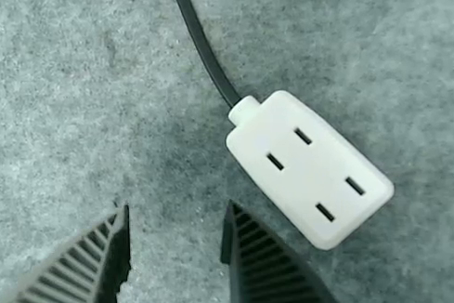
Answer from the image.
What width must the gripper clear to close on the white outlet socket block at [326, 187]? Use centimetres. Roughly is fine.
3 cm
